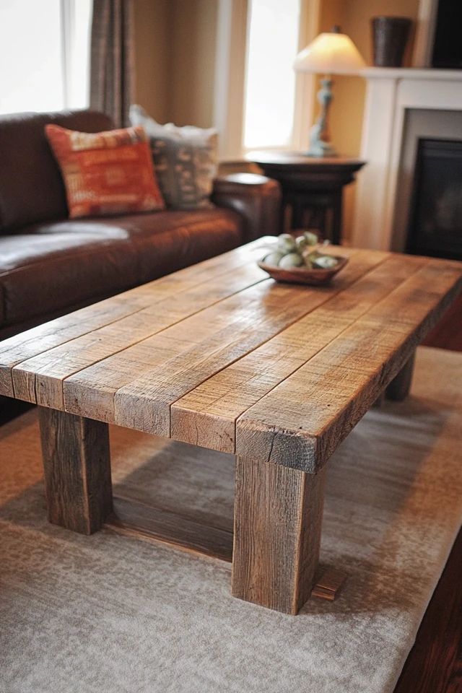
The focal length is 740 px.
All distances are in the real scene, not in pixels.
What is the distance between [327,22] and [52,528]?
4518 mm

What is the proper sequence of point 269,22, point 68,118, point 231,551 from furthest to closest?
point 269,22 > point 68,118 > point 231,551

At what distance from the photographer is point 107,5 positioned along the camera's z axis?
386 cm

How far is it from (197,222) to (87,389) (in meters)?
2.02

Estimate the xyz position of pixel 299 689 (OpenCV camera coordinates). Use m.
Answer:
(0.13, 0.64, 1.38)

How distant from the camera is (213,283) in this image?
7.68ft

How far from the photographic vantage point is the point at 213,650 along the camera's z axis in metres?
1.47

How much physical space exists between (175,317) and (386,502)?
0.78m

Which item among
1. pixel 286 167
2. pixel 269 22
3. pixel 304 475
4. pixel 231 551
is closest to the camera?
pixel 304 475

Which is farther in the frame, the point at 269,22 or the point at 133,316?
the point at 269,22

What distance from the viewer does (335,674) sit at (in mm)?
1418

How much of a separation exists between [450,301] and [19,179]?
186cm

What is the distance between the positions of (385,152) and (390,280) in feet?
9.09

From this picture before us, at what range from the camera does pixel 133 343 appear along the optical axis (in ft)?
5.78

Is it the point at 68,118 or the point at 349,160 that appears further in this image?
the point at 349,160

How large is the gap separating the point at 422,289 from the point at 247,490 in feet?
3.65

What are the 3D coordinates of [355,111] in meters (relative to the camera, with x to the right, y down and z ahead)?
(0.91, -1.73, 5.43)

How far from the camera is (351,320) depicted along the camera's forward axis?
2.01 metres

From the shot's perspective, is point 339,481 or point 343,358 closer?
point 343,358

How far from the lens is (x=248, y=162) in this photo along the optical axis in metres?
4.91

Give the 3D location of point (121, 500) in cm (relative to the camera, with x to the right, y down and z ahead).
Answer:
(-29, 41, 196)

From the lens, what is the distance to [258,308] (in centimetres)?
209

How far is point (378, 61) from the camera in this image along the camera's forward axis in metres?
4.82
